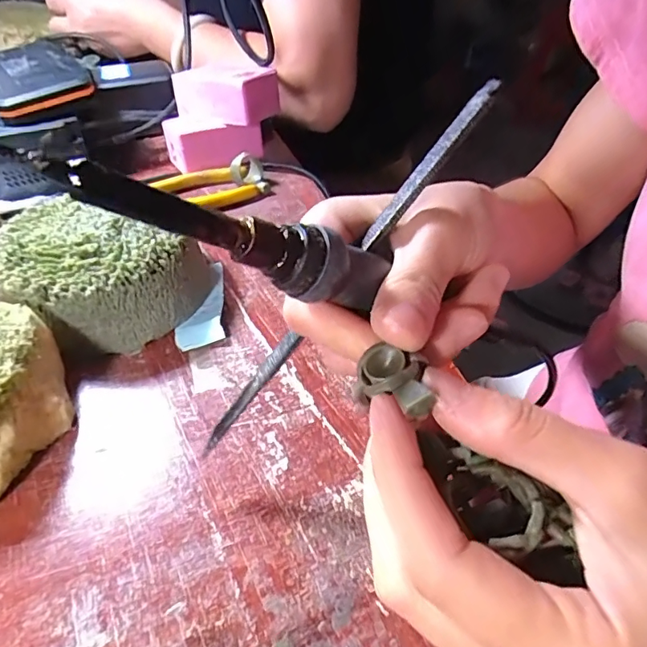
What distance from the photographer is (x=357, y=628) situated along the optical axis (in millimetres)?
165

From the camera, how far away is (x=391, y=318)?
136 millimetres

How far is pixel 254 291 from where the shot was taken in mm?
295

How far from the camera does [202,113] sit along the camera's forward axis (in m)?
0.379

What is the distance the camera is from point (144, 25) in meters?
0.534

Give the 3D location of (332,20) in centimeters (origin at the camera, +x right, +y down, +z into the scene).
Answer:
(0.8, -26.5, 43.3)

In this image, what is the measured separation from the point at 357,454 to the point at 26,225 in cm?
21.3

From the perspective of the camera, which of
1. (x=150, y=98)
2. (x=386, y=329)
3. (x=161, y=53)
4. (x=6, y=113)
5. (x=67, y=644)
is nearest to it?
(x=386, y=329)

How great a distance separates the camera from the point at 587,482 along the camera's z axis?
0.383 ft

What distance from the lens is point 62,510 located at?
0.198 m

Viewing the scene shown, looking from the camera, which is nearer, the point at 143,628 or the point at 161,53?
the point at 143,628

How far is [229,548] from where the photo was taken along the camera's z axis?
185 mm

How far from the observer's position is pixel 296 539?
0.612 feet

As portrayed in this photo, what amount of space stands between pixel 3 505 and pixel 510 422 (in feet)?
0.640

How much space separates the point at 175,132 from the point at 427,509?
36.4cm

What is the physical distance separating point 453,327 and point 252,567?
113mm

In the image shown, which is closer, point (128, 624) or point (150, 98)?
point (128, 624)

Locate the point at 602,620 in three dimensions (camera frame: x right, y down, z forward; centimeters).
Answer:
(5.7, 6.1, 10.1)

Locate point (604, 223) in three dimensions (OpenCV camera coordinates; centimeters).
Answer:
(19.6, -7.0, 34.5)

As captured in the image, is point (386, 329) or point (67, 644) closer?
point (386, 329)

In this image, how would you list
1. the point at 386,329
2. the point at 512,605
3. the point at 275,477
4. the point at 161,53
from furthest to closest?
the point at 161,53 → the point at 275,477 → the point at 386,329 → the point at 512,605

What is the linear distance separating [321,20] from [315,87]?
54 mm
